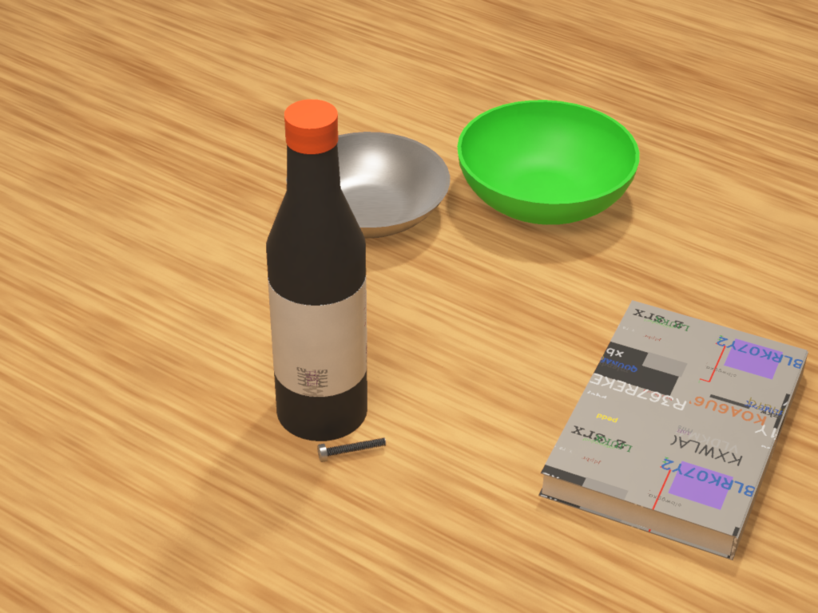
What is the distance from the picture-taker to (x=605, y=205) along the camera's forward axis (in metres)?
1.127

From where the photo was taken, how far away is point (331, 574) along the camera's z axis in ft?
2.951

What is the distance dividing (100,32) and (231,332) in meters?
0.434

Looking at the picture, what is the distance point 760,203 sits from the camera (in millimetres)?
1183

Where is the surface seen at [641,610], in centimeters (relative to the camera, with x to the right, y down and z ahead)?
(13.5, 17.6, 88.2)

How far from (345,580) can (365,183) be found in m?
0.391

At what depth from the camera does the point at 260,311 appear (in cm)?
108.0

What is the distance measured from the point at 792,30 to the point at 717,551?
637 millimetres

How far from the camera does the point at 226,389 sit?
1.018 metres

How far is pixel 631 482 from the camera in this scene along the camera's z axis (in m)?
0.930

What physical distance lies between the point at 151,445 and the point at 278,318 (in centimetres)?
12.8

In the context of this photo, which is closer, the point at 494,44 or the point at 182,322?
the point at 182,322

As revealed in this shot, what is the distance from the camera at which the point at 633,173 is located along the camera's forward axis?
44.73 inches

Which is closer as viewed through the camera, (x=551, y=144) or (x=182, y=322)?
(x=182, y=322)

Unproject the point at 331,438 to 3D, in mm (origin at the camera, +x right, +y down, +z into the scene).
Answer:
(-50, 85, 982)

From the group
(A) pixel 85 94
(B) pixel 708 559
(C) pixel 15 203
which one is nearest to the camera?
(B) pixel 708 559

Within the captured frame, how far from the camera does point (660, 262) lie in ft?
3.697
